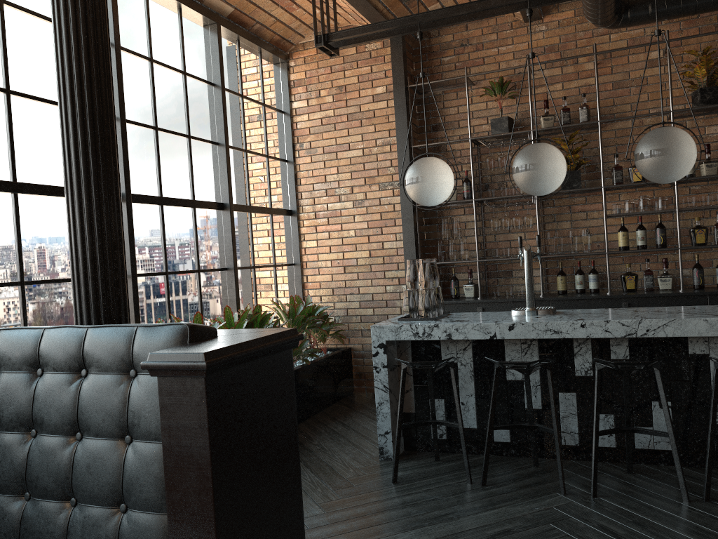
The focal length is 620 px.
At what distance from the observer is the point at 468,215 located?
6.21 m

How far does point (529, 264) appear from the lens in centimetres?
406

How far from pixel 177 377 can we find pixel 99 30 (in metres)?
1.55

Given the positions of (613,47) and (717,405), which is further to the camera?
(613,47)

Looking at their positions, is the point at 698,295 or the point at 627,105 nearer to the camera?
the point at 698,295

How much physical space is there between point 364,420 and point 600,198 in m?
2.95

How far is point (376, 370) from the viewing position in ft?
13.5

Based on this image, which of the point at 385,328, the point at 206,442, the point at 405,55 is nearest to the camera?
the point at 206,442

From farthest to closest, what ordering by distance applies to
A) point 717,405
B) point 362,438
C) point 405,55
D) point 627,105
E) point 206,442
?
point 405,55 > point 627,105 > point 362,438 > point 717,405 > point 206,442

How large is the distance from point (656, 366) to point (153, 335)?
2745mm

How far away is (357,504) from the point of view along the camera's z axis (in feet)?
11.2

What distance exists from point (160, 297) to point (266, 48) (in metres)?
2.84

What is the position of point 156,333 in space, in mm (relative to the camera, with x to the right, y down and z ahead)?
(-548, 171, 1679)

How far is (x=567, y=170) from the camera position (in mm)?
5536

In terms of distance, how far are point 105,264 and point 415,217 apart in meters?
4.04

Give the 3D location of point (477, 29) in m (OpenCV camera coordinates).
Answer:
(1.16, -2.35, 6.10)

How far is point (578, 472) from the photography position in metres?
3.68

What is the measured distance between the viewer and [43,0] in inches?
147

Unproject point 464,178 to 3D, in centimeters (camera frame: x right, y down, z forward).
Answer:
(106, -91, 622)

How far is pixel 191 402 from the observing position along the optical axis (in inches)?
58.0

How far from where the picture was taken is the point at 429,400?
421cm

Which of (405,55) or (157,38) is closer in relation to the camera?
(157,38)

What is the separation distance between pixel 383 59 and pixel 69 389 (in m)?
5.03
